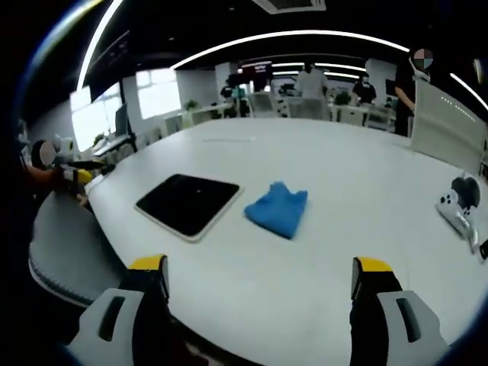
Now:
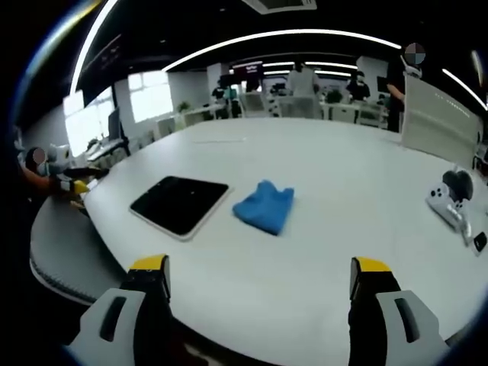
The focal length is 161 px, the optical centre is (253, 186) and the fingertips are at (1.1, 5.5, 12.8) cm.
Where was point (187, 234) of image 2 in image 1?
[195, 235]
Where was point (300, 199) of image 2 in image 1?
[313, 202]
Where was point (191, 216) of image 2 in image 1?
[199, 217]
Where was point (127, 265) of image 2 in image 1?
[129, 265]
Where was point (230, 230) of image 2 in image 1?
[241, 232]
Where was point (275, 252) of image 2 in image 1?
[285, 255]
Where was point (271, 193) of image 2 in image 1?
[284, 195]
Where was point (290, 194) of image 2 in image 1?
[304, 197]
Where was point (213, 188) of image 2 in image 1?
[222, 188]
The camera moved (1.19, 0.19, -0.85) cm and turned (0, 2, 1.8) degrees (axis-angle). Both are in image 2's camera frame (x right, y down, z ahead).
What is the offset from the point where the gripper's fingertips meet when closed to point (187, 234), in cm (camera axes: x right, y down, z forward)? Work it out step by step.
Match in image 1: (195, 235)
Lens distortion: small
Without the rotation = (195, 235) rotated by (0, -2, -1.8) degrees = (190, 238)
Parallax in y = 238 - 234 = 4 px, too small to triangulate
Depth by eye ≈ 23.9 cm
Right of the camera ≈ -10.8 cm
Down from the camera ≈ 7.8 cm
Offset = (right, down, depth) - fingertips = (-10.8, 7.8, 23.9) - (1.1, 5.5, 12.8) = (-11.9, 2.3, 11.1) cm
Between the fingers? no
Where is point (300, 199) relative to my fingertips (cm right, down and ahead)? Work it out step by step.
Match in image 1: (313, 202)
Lens distortion: small
Without the rotation = (313, 202) rotated by (0, -2, -1.8) degrees = (307, 200)
Parallax in x = 307 - 300 = 7 px, too small to triangulate
Depth by eye ≈ 29.7 cm
Right of the camera ≈ 9.0 cm
Down from the camera ≈ 2.4 cm
Offset = (right, down, depth) - fingertips = (9.0, 2.4, 29.7) - (1.1, 5.5, 12.8) = (7.9, -3.1, 16.9) cm
Between the fingers? no
